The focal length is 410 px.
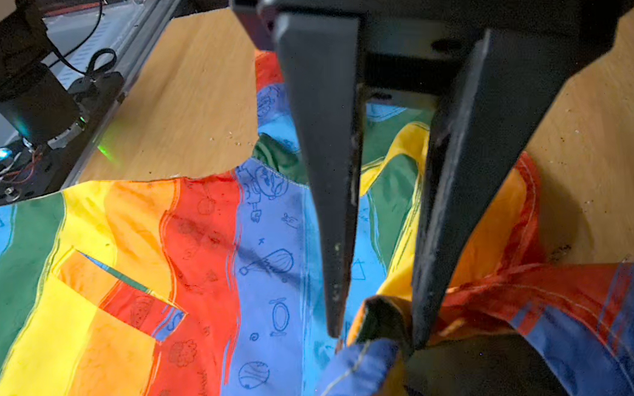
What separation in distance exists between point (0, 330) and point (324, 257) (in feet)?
1.061

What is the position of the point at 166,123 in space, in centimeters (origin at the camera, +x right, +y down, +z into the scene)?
(-16.4, -7.3, 46.1)

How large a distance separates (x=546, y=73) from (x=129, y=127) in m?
0.467

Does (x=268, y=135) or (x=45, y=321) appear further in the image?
(x=268, y=135)

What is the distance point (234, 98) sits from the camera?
1.514ft

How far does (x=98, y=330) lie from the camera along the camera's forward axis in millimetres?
286

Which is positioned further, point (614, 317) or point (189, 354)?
point (189, 354)

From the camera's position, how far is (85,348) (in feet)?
0.913

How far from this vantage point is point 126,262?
322 millimetres

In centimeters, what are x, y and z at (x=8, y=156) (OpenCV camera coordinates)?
(-32.2, -3.8, 44.1)

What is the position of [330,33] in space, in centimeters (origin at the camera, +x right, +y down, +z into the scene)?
(0.3, -3.2, 9.0)

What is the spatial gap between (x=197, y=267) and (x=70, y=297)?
0.106 metres

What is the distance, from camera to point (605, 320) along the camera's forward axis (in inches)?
6.20

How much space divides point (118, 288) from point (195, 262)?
2.47 inches

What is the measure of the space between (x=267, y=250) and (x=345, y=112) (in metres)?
0.213

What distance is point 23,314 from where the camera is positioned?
0.313 meters

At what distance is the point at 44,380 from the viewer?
269mm

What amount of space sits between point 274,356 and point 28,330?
0.656 ft

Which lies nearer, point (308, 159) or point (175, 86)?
point (308, 159)

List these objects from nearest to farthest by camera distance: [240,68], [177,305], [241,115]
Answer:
[177,305] < [241,115] < [240,68]

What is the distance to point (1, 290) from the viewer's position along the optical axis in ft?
1.102

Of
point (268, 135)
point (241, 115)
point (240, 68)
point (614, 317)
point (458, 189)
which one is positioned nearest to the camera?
point (458, 189)

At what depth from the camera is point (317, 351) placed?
0.770 ft
